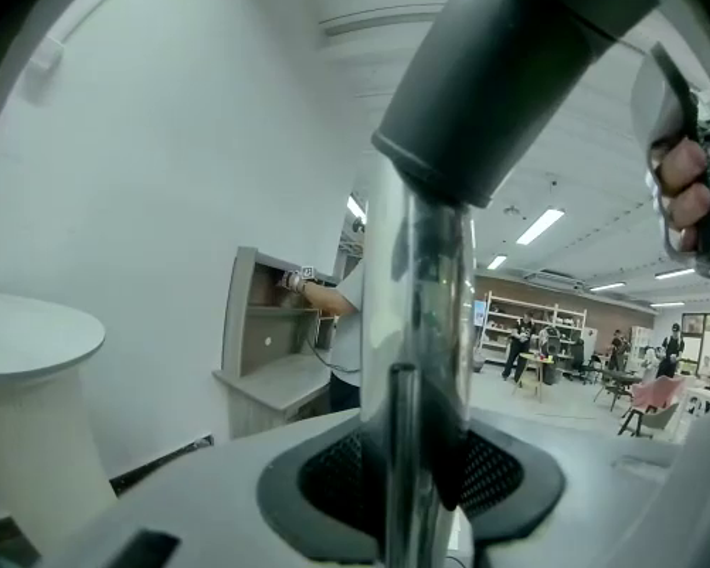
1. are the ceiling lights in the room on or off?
the ceiling lights are on.
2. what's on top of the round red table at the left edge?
the round table at the left is white, not red, and nothing can be seen on top of it.
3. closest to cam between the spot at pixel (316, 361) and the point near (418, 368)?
Going with the point near (418, 368).
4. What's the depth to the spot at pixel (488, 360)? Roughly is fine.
Estimated at 4.1 m.
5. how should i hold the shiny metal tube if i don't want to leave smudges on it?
use a soft cloth or clean gloves
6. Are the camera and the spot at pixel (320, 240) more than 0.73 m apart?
yes
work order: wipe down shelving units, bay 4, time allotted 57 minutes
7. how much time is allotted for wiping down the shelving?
57 minutes
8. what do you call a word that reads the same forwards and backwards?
a palindrome
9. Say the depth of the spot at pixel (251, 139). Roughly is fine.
That's 1.0 m.
